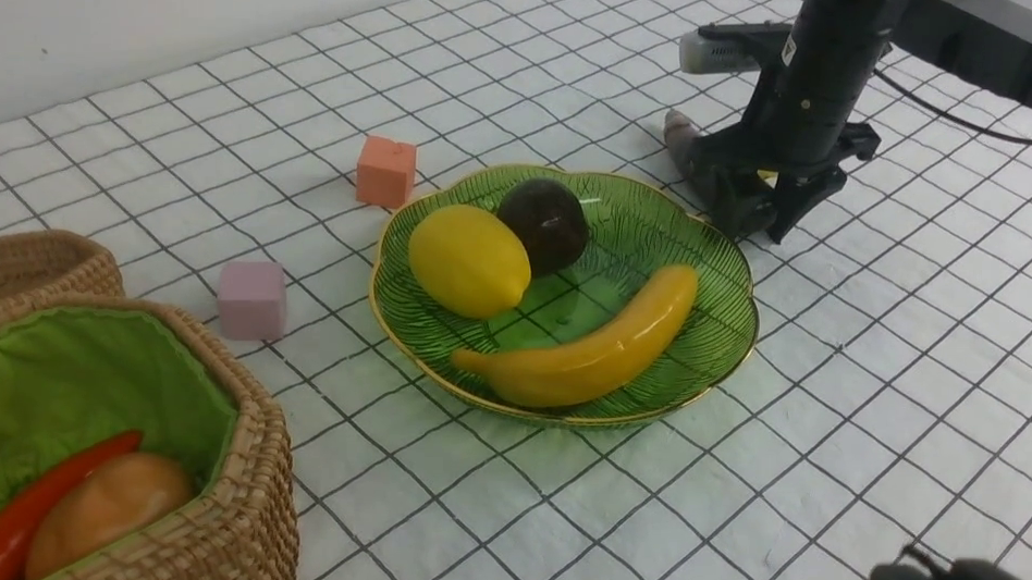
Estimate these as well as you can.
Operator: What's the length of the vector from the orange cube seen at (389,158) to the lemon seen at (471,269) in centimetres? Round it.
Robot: 16
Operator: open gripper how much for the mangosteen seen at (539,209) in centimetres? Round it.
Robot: 5
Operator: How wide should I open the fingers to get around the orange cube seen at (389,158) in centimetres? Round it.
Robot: 4
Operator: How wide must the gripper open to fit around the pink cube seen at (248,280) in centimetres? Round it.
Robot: 4
